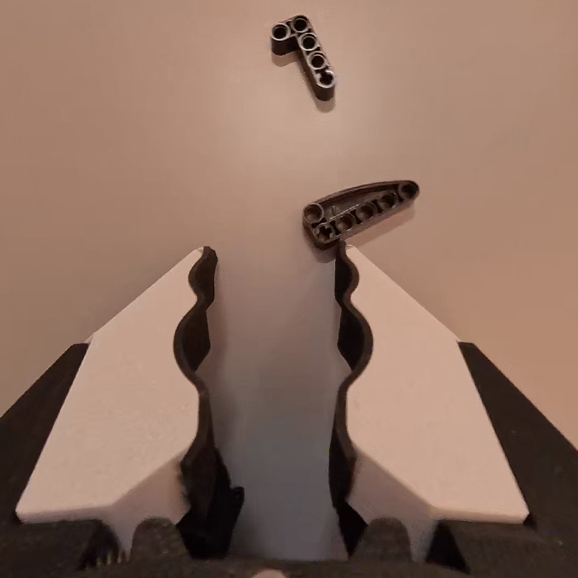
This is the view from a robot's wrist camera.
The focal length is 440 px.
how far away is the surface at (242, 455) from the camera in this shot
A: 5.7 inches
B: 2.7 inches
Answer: A
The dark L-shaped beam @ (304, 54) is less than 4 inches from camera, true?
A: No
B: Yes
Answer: A
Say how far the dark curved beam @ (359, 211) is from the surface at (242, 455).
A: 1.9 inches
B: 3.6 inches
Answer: B
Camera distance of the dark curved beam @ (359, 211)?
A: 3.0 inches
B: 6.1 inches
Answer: B
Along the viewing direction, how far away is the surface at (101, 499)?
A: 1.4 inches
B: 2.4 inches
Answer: B
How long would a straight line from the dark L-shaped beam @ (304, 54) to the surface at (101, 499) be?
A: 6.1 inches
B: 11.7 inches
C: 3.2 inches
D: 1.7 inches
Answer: A
